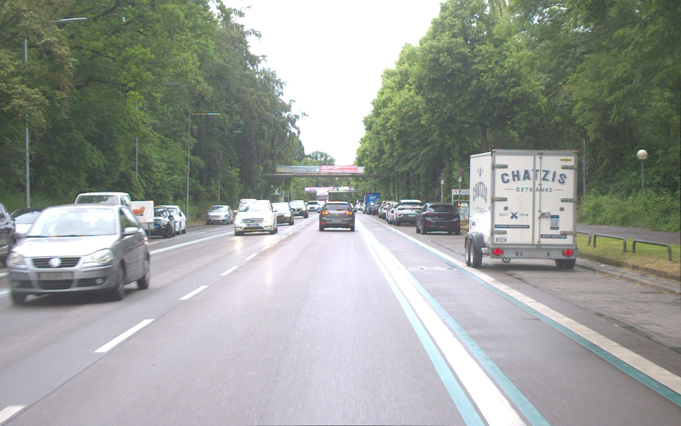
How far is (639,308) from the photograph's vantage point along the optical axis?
55.8 ft

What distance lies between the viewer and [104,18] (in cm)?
5464

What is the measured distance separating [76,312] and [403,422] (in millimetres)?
8869

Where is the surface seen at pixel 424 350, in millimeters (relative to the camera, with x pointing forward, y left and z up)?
(12023, -851, -1398)

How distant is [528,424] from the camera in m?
8.20

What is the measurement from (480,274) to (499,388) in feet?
49.2

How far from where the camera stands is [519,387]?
972 cm

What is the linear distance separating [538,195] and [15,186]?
2504cm

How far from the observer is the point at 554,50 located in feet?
157

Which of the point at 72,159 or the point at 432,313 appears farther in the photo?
the point at 72,159

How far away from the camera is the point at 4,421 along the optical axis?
810cm

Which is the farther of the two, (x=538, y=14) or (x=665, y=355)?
(x=538, y=14)

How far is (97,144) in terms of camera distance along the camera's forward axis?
53.3 m

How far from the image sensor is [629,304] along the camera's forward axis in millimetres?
17769

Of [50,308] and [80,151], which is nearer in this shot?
[50,308]

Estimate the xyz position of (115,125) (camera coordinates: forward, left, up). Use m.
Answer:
(59.72, 10.97, 4.06)

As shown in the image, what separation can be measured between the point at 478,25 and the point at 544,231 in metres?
32.6

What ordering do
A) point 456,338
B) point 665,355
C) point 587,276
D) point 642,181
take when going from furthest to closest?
point 642,181
point 587,276
point 456,338
point 665,355

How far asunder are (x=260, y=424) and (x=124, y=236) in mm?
11021

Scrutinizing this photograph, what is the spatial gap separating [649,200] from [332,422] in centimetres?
4547

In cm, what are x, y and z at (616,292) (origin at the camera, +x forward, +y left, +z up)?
(2018, -462, -138)

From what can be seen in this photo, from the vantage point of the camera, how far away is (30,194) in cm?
5202

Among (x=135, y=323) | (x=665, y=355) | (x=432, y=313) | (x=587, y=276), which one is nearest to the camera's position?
(x=665, y=355)
